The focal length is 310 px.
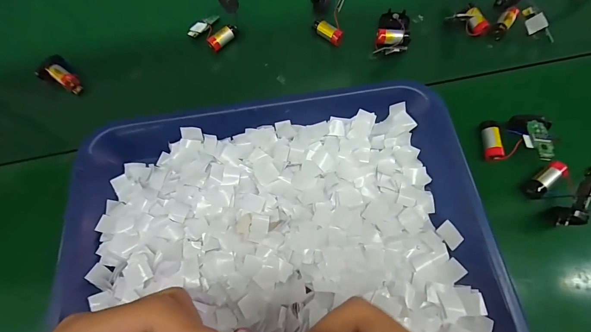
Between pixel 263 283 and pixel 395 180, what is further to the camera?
pixel 395 180

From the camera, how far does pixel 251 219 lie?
265mm

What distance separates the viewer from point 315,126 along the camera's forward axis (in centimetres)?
30.0

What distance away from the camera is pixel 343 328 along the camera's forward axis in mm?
165

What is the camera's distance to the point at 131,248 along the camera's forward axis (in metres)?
0.260

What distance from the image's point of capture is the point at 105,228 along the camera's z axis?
0.880 ft

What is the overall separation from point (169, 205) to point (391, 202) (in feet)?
0.636

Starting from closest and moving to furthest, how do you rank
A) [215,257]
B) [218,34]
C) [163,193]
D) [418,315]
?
[418,315] → [215,257] → [163,193] → [218,34]

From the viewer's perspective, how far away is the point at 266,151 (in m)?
0.296

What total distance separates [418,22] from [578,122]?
0.293 metres

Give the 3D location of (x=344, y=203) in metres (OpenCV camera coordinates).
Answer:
(0.042, 0.032, 0.267)

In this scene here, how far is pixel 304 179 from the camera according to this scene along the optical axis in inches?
11.15

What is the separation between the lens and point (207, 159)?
0.292 m

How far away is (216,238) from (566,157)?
0.511 meters

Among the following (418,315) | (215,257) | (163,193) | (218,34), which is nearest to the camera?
(418,315)

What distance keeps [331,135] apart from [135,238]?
196mm

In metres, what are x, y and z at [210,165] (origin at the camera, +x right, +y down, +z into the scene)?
(-0.079, 0.000, 0.289)

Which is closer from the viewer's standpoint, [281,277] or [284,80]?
[281,277]

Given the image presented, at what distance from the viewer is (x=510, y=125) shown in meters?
0.291

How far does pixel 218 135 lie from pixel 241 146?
24 millimetres

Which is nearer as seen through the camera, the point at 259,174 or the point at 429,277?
the point at 429,277

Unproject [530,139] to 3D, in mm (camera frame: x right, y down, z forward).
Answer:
(204, -23, 270)
